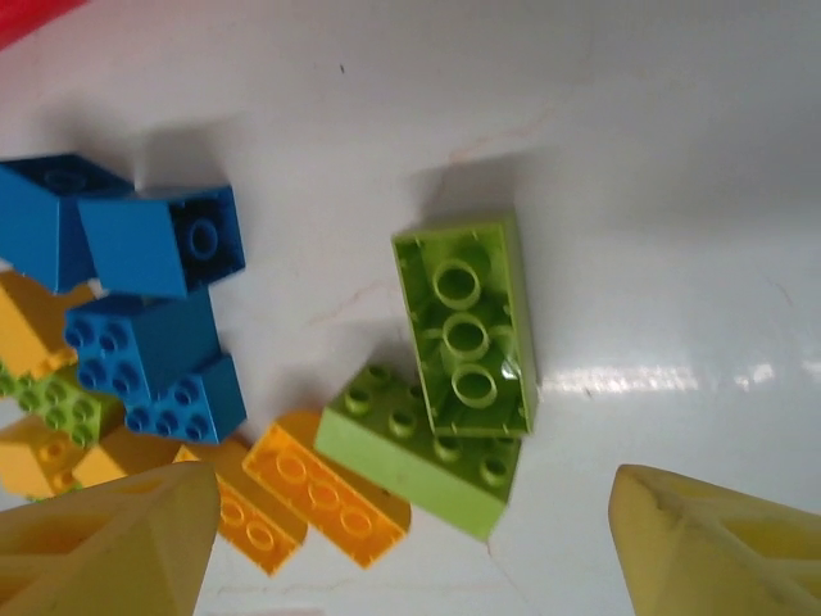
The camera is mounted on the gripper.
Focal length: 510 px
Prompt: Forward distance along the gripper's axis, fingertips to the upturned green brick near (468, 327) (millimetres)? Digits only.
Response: 62

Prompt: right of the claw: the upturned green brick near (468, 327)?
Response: Yes.

